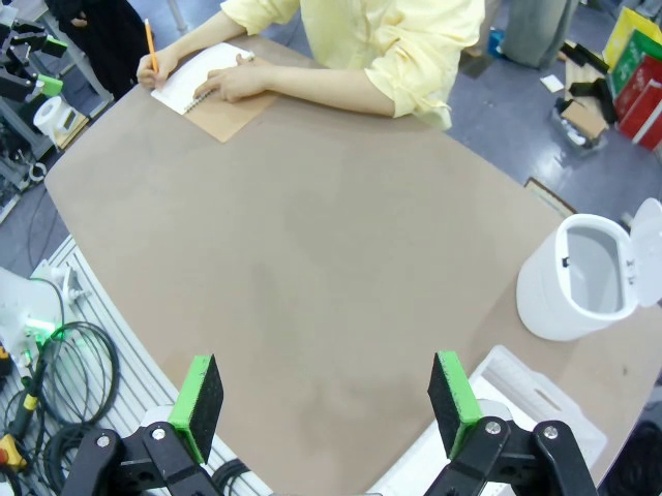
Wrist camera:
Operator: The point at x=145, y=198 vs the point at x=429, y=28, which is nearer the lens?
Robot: The point at x=429, y=28.
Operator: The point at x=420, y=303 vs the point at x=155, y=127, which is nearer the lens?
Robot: The point at x=420, y=303.
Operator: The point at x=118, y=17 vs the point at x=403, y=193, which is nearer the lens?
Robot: The point at x=403, y=193.
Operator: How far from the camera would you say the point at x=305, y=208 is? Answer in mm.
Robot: 577 millimetres.
